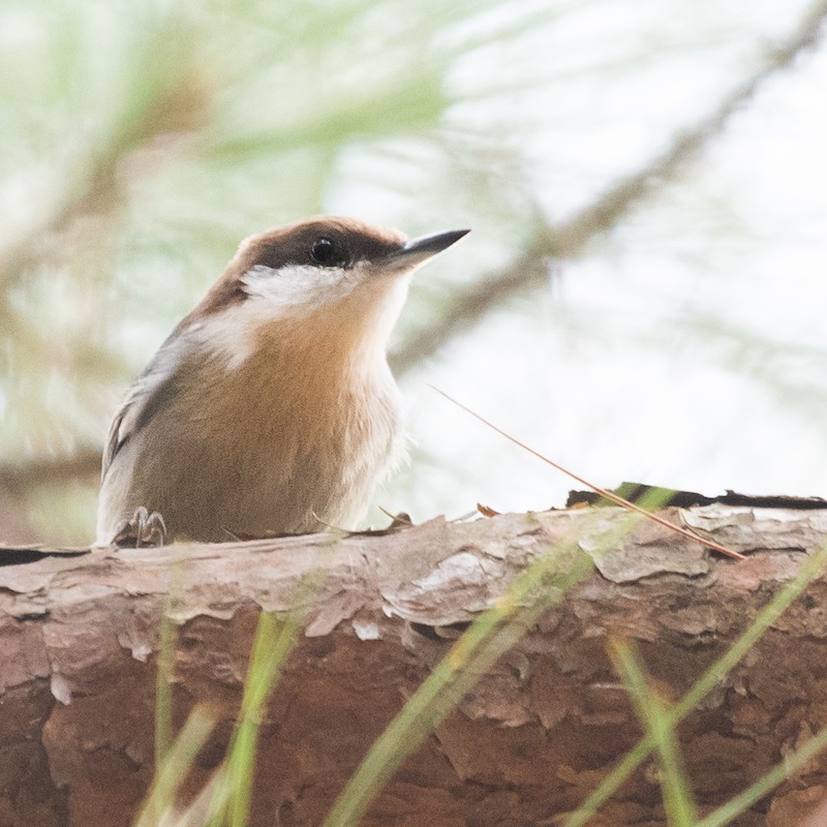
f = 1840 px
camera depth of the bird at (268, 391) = 32.7 cm
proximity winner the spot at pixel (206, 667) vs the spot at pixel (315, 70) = the spot at pixel (206, 667)
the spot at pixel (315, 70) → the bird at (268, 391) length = 6.9 cm
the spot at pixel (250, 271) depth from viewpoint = 34.1 cm
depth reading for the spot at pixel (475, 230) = 30.4 cm
